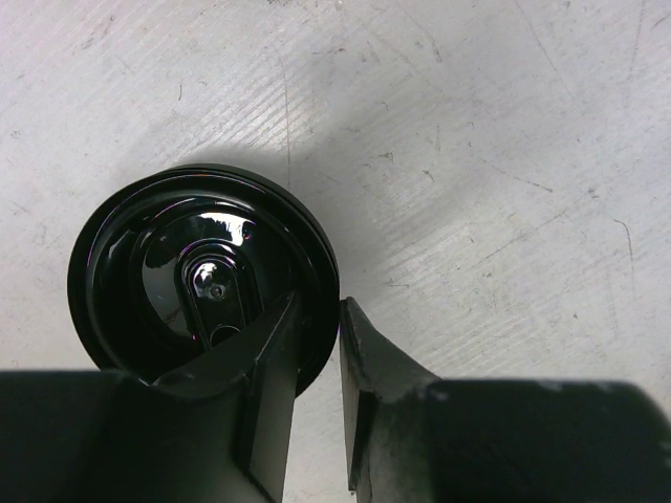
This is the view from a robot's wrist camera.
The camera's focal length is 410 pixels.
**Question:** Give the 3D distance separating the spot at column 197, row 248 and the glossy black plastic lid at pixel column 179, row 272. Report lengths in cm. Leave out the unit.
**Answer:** 1.1

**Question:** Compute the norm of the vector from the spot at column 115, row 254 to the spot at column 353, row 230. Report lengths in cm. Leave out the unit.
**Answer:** 8.8

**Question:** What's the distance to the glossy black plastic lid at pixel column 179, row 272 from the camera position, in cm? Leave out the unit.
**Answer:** 15.1

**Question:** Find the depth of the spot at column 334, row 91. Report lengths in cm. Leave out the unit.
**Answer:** 14.6

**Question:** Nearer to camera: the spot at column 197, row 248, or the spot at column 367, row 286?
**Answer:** spot at column 197, row 248

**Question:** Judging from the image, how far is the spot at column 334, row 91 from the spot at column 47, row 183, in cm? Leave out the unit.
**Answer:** 11.7

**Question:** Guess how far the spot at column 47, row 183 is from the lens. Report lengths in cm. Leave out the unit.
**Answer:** 15.9

